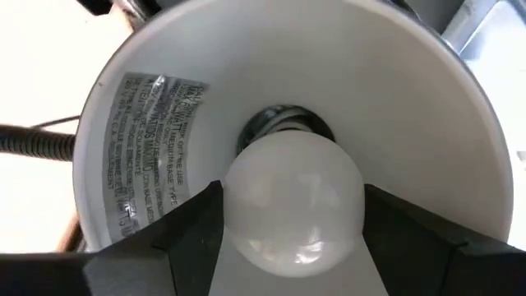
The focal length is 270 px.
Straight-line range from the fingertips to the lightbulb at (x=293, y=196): 19 millimeters.
